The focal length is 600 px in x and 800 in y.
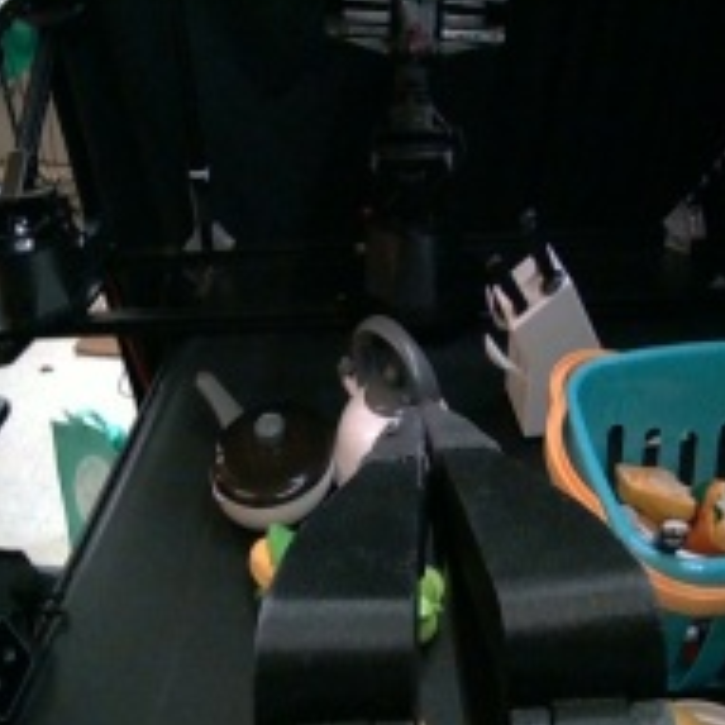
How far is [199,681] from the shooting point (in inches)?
16.43

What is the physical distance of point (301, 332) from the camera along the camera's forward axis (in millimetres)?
750

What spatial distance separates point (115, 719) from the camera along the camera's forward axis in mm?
403

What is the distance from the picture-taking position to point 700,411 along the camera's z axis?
47.2cm

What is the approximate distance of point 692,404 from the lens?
47.0cm

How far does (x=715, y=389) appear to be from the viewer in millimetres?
468
